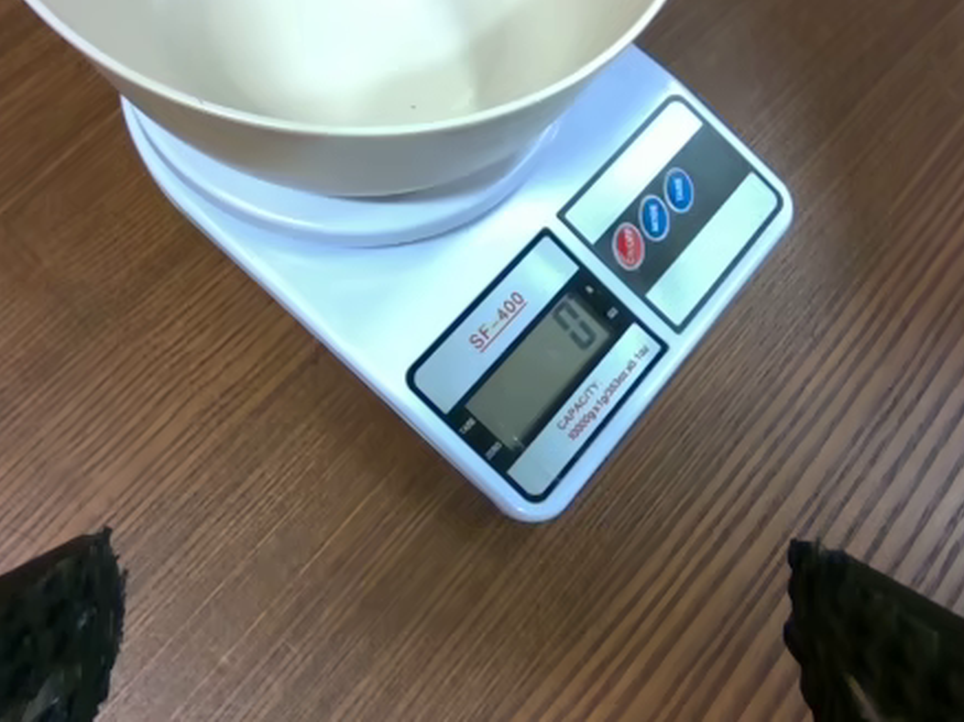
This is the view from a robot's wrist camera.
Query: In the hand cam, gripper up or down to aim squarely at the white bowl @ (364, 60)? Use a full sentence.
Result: To line up on the white bowl @ (364, 60), the camera view shows the gripper should go up.
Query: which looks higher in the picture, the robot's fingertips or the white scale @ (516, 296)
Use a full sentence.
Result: The white scale @ (516, 296) is higher in the picture.
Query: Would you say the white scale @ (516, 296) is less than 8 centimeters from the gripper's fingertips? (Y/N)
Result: N
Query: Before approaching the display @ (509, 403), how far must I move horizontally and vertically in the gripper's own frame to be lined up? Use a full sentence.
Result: In the end effector's frame, pointing the fingers straight at the display @ (509, 403) calls for a shift of 1.2 centimeters to the right and 4.3 centimeters down.
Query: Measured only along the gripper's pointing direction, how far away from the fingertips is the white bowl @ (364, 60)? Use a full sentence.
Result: The approach depth from the fingertips to the white bowl @ (364, 60) is about 16.0 centimeters.
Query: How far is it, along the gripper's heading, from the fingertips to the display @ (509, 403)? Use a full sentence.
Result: The remaining forward travel before the fingers are even with the display @ (509, 403) is 11.3 centimeters.
